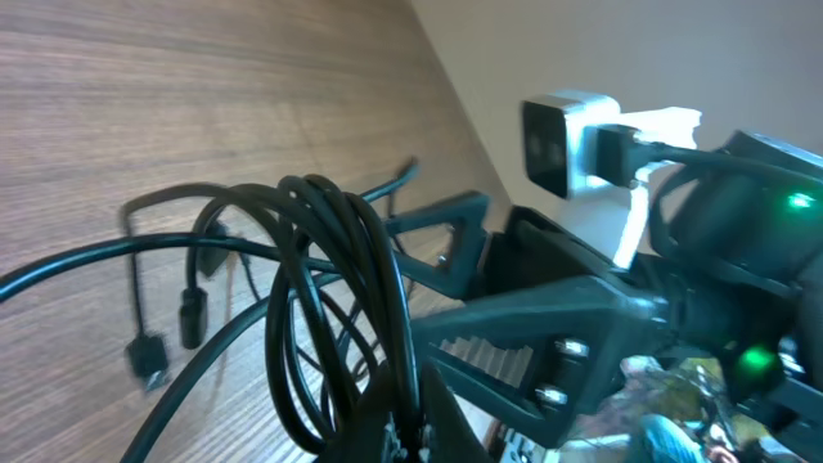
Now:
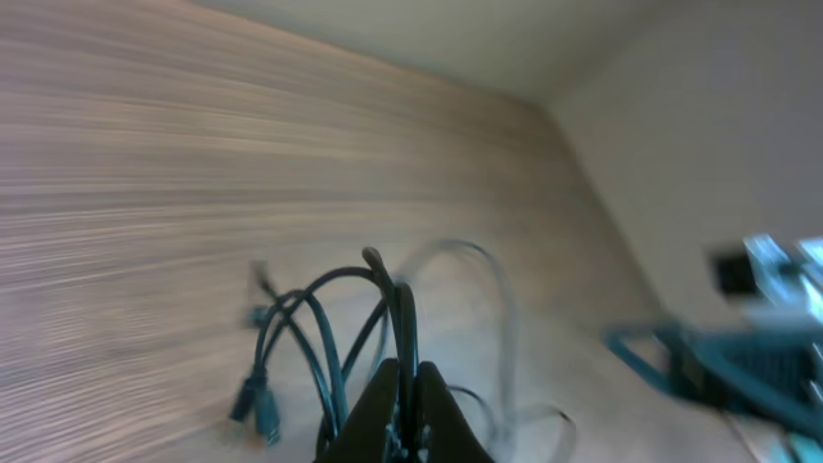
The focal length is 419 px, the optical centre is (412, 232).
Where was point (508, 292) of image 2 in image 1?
[290, 174]
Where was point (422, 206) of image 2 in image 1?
[136, 52]
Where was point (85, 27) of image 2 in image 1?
out of view
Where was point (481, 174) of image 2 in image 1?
[259, 20]
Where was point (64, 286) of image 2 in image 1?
out of view
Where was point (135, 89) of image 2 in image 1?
out of view
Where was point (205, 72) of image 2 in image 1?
out of view
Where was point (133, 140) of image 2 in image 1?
out of view
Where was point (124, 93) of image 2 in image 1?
out of view
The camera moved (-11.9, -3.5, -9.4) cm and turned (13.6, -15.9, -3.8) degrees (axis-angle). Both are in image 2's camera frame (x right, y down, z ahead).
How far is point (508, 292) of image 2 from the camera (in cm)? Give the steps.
In image 1: (290, 174)
Lens distortion: small
Without the rotation = (290, 174) rotated by (-13.6, 15.9, 3.8) degrees = (411, 271)
Shift in x = 411 − 508 = -97 px
Pixels from centre = 411 − 412 = -1 px
Depth = (focal length × move right − pixels from centre × move ahead) ÷ shift = (419 × (-11.9) − (-1) × (-9.4)) ÷ (-97) = (-4986.1 − 9.4) ÷ (-97) = -4995.5 ÷ (-97) = 51.5 cm
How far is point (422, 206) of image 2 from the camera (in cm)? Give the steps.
In image 1: (136, 52)
Lens distortion: small
Without the rotation = (136, 52) rotated by (-13.6, 15.9, 3.8) degrees = (299, 164)
Shift in x = 299 − 422 = -123 px
Pixels from centre = 299 − 412 = -113 px
Depth = (focal length × move right − pixels from centre × move ahead) ÷ shift = (419 × (-11.9) − (-113) × (-9.4)) ÷ (-123) = (-4986.1 − 1062.2) ÷ (-123) = -6048.3 ÷ (-123) = 49.2 cm
